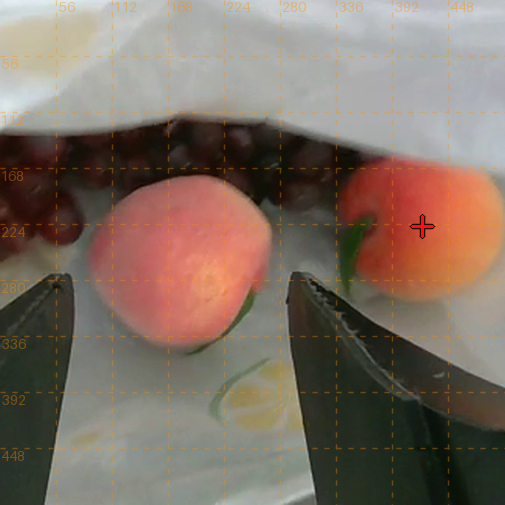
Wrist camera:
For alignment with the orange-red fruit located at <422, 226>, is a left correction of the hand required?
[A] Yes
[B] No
[B]
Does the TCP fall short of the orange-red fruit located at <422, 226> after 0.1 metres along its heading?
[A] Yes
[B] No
[B]
